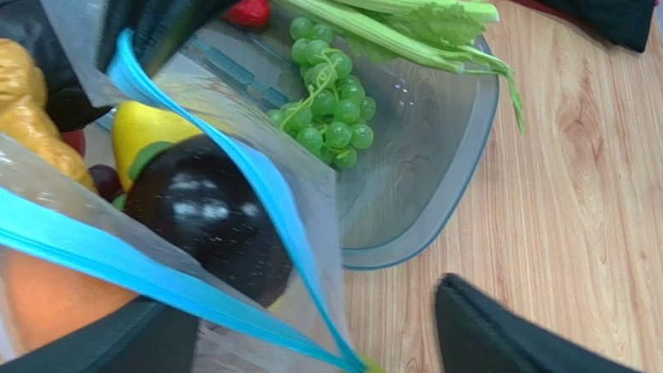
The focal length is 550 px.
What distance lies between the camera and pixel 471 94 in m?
0.41

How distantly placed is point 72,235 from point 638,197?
1.848ft

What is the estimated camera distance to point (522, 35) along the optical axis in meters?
0.58

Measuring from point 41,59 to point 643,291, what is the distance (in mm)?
513

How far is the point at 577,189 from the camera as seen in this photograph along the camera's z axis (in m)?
0.52

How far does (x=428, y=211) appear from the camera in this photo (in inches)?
13.69

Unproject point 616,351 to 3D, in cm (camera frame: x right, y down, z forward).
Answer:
(24.1, 14.0, 45.6)

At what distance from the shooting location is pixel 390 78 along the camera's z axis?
457 millimetres

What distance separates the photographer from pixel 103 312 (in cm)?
13.8

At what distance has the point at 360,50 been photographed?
43.3 cm

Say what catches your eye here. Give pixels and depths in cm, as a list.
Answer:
- dark fruit (206, 214): 15.1 cm
- table (567, 240): 48.8 cm

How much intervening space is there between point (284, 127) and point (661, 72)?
0.51 m

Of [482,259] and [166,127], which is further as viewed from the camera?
[482,259]

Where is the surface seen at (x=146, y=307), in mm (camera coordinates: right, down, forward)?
(-41, 27, 117)

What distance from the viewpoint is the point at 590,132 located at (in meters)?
0.56

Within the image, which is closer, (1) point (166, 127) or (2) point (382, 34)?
(1) point (166, 127)

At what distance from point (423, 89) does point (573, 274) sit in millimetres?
209
